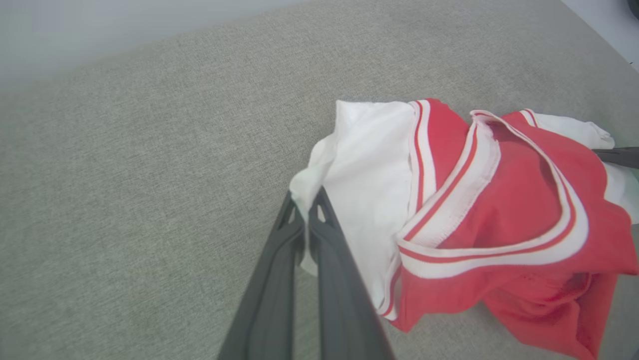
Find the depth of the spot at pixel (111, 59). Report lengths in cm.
23.2
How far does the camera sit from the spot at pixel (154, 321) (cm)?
14.9
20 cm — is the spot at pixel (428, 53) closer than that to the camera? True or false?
false
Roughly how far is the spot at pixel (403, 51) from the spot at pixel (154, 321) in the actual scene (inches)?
12.8
